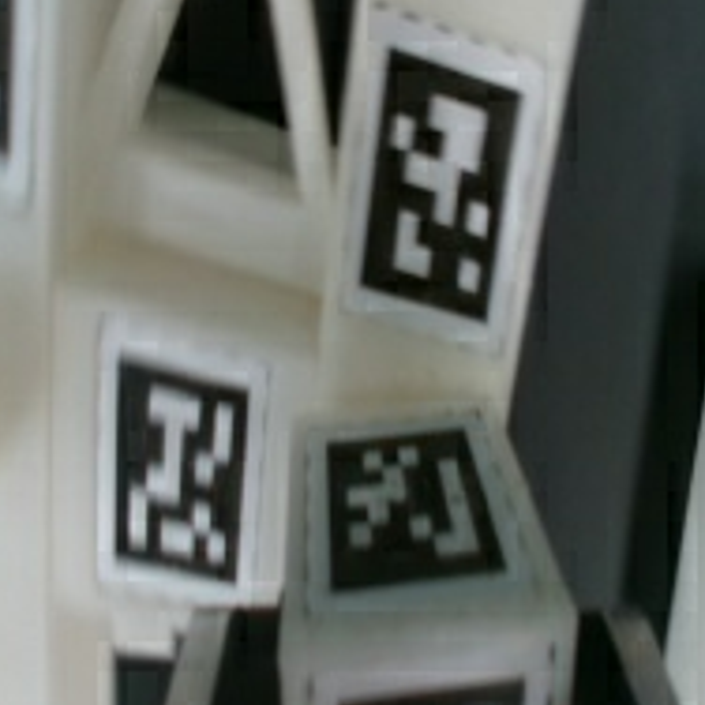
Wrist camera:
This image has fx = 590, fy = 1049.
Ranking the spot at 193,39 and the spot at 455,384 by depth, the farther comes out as the spot at 193,39.
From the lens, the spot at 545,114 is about 8.9 cm away.
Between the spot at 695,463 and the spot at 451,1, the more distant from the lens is the spot at 695,463.
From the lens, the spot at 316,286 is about 10.0 cm away.
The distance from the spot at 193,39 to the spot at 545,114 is 12.2 cm.
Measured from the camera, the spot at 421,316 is 9.4 cm away.
